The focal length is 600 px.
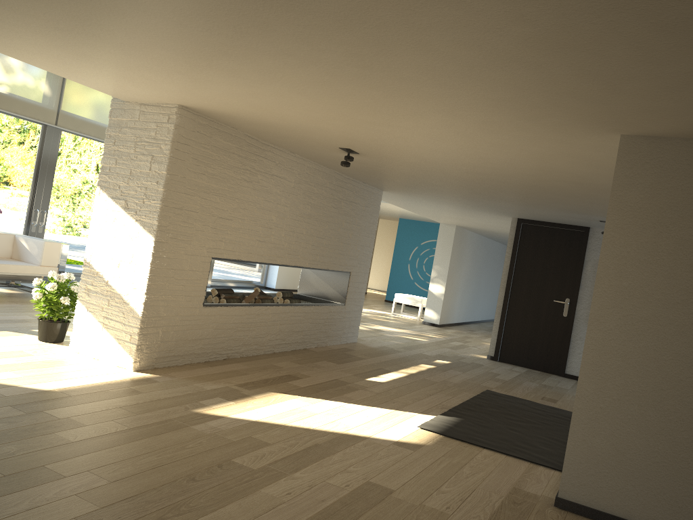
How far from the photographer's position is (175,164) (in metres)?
4.39

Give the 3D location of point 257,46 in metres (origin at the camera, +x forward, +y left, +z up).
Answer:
(2.69, 0.40, 0.92)

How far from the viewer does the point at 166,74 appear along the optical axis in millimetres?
3486

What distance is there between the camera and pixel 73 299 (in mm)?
4940

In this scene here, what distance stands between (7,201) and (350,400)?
552 cm

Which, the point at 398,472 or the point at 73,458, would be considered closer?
the point at 73,458

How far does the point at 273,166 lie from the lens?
5.46 metres

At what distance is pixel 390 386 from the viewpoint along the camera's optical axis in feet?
17.5

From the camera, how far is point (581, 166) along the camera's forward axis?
13.3ft

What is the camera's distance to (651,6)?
1709mm

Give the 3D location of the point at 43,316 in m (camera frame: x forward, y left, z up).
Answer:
(4.74, 2.39, -0.51)

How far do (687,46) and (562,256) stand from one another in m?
6.20

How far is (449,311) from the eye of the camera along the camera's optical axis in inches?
464

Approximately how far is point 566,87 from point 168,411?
2776 mm

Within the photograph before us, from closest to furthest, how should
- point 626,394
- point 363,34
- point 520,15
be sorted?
point 520,15, point 363,34, point 626,394

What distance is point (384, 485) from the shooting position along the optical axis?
9.82 ft

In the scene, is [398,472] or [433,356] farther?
[433,356]

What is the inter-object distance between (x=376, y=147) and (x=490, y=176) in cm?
108

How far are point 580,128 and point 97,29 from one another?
2.45 m

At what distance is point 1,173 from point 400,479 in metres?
6.63

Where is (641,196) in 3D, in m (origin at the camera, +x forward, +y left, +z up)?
(3.03, -1.49, 0.28)

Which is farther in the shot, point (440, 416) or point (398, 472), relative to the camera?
point (440, 416)

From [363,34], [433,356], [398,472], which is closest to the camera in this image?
[363,34]
